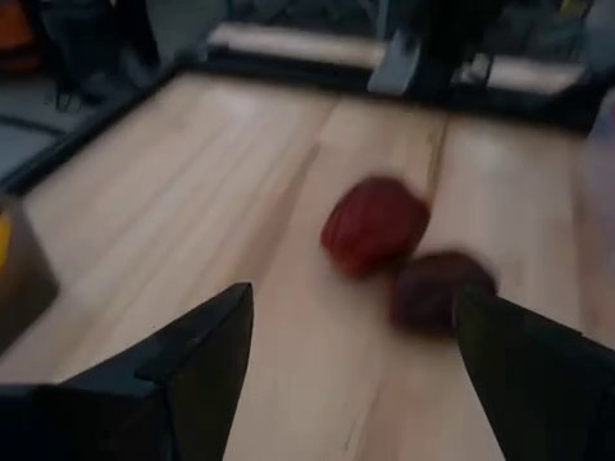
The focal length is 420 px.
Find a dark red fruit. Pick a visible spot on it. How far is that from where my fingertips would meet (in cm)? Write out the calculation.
Where the fingertips would meet: pixel (360, 307), depth: about 11.0 cm
Dark red fruit: pixel (374, 228), depth: about 30.7 cm
Forward = object depth - fingertip depth = 30.7 - 11.0 = 19.7 cm
Right of the fingertips: about 2.8 cm
Down from the fingertips: about -2.3 cm
Distance = sqrt(forward^2 + right^2 + down^2) = sqrt(19.7^2 + 2.8^2 + (-2.3)^2) = 20.0 cm
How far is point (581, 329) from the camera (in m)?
0.32
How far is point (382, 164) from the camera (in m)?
0.47
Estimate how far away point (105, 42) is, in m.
2.11
